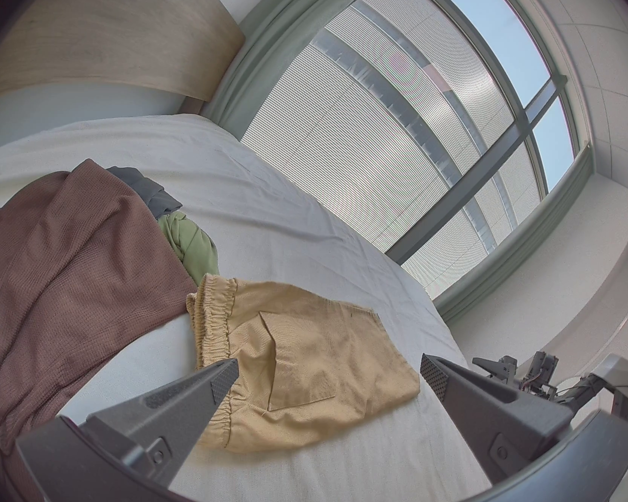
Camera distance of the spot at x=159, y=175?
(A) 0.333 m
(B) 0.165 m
(A)
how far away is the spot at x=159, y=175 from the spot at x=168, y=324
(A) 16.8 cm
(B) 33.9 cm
(B)
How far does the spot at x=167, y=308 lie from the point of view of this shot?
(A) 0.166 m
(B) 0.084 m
(A)
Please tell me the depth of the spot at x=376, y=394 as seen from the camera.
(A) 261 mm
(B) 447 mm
(A)
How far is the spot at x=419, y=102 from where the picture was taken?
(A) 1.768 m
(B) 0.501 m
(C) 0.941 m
(C)
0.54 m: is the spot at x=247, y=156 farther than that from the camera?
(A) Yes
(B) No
(A)
